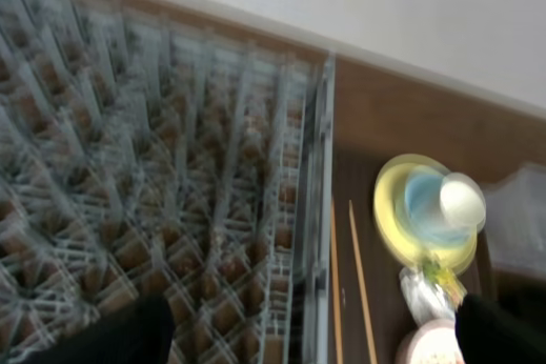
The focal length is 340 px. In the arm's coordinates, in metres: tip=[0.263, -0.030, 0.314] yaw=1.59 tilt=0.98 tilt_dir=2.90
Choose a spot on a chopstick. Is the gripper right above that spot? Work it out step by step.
Chopstick: pixel (355, 236)
Where the gripper would land: (204, 347)
Offset right in the image ≈ 0.183 m
Offset up in the image ≈ 0.148 m
Image right, in the arm's axes = (cos(yaw), sin(yaw)) = (cos(1.59), sin(1.59)) = (-0.019, 1.000)
Image up, in the arm's axes = (-sin(yaw), cos(yaw)) = (-1.000, -0.019)
Move = offset right · image right + offset up · image up = 0.183 · (-0.019, 1.000) + 0.148 · (-1.000, -0.019) = (-0.151, 0.180) m
Target = tip + move = (0.263, -0.030) + (-0.151, 0.180) = (0.112, 0.150) m
Distance to move = √((-0.151)² + 0.180²) = 0.235 m
Lined up (within 0.02 m)? 0.235 ≥ 0.02, so no
